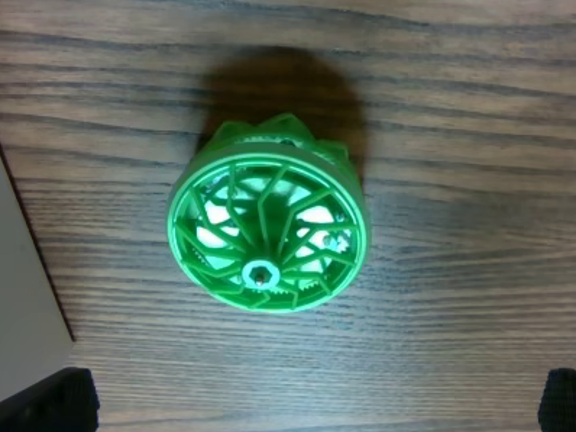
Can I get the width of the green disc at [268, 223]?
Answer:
Roughly 0.048 metres
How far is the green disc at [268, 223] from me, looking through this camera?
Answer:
Roughly 0.111 metres
